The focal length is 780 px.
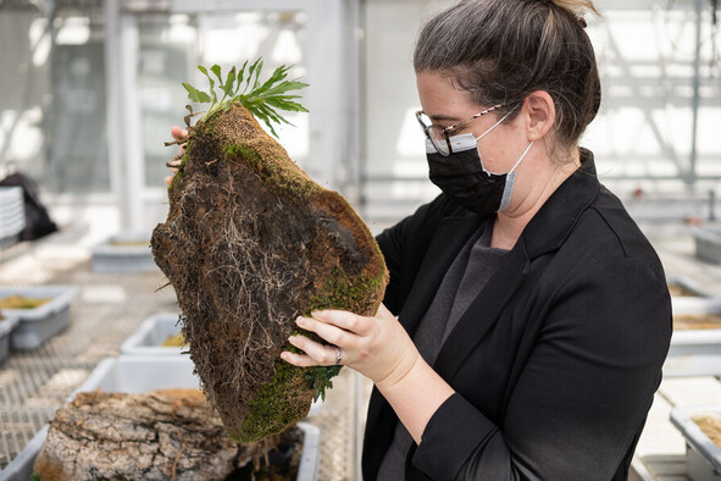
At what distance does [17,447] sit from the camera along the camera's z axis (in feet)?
6.90

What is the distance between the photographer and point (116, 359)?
2393mm

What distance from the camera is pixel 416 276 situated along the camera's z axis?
5.17ft

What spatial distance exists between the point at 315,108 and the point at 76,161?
2119 millimetres

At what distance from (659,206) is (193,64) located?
4.16 metres

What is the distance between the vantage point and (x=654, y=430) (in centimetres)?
248

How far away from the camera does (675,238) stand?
638 centimetres

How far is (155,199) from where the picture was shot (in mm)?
6743

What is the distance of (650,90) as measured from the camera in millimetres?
6659

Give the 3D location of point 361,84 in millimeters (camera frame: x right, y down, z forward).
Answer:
(10, -1332, 6669)

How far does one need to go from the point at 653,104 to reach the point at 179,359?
5476 mm

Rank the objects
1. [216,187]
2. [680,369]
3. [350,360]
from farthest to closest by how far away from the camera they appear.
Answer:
[680,369], [216,187], [350,360]

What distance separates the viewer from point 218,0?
6.37 metres

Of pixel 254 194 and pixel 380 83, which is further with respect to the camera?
pixel 380 83

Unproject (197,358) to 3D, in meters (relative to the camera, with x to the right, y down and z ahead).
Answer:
(-0.32, 0.23, 1.50)

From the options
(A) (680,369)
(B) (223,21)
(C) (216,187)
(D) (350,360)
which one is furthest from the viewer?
(B) (223,21)

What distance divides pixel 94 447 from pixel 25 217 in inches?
165

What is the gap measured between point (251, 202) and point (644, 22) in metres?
6.11

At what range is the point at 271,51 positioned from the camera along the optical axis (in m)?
6.61

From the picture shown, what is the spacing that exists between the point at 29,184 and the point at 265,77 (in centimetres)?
193

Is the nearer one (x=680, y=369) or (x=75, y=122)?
(x=680, y=369)

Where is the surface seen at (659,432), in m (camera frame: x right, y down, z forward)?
(0.94, 0.60, 2.46)

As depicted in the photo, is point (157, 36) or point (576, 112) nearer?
point (576, 112)
